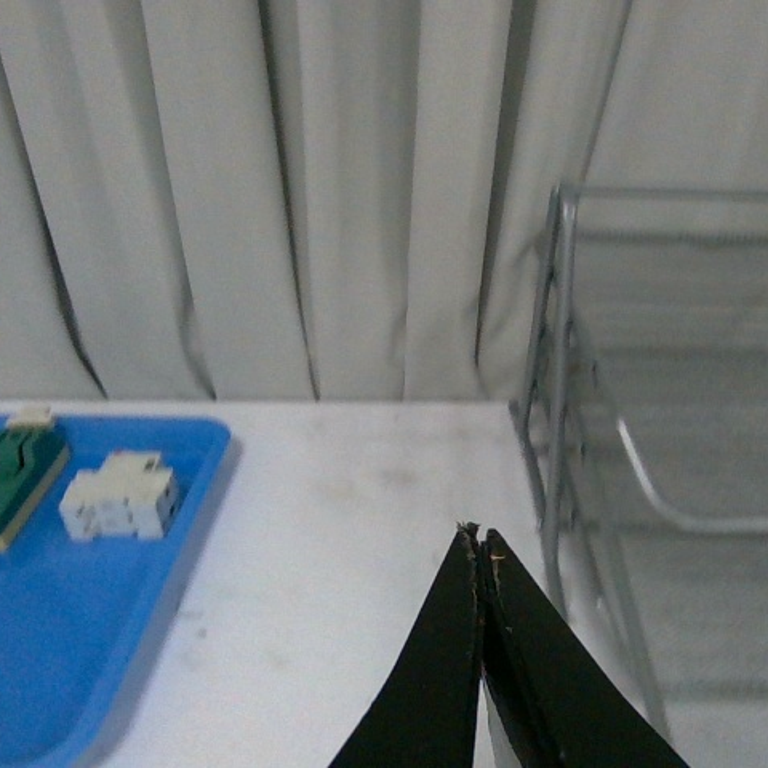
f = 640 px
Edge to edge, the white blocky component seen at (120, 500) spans 8.4 cm.
